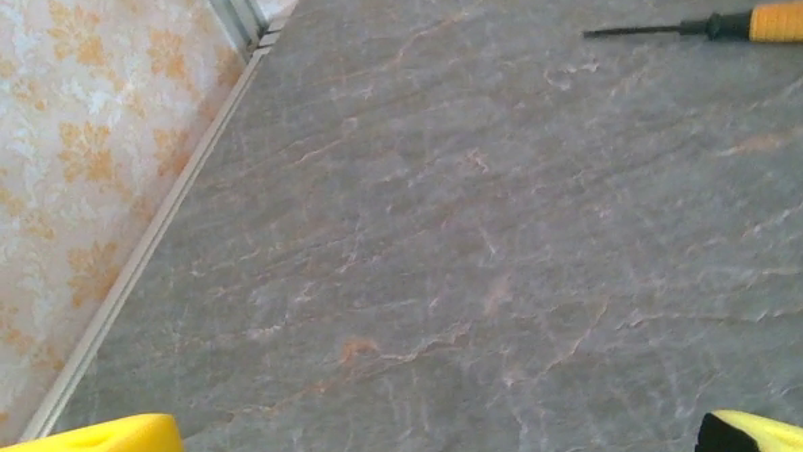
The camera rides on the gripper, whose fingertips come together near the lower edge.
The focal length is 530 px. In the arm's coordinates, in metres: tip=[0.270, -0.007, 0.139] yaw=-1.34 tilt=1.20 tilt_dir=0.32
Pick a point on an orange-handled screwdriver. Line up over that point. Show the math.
Orange-handled screwdriver: pixel (757, 22)
Where the gripper would land: below the image
Gap right in the image ≈ 0.181 m
Gap up in the image ≈ 0.280 m
Image right, in the arm's axes = (cos(yaw), sin(yaw)) = (cos(-1.34), sin(-1.34)) = (0.229, -0.973)
Image up, in the arm's axes = (-sin(yaw), cos(yaw)) = (0.973, 0.229)
Move = gap right × image right + gap up × image up = 0.181 × (0.229, -0.973) + 0.280 × (0.973, 0.229) = (0.314, -0.112) m
New position = tip + move = (0.270, -0.007) + (0.314, -0.112) = (0.584, -0.119) m
Distance to move = √(0.314² + (-0.112)²) = 0.333 m
Lined up before the move (within 0.02 m)? 0.333 ≥ 0.02, so no
